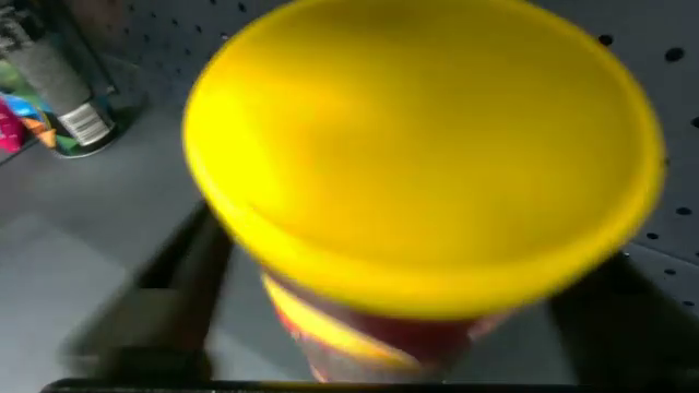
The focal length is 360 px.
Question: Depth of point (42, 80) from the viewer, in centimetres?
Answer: 27.8 cm.

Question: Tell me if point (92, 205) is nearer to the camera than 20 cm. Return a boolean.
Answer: false

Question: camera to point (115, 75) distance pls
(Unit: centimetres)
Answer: Close to 37.2 cm.

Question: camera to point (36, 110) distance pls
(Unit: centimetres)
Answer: Roughly 29.2 cm.

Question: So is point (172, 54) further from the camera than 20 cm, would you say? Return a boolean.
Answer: true

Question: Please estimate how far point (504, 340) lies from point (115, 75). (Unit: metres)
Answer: That's roughly 0.434 m.

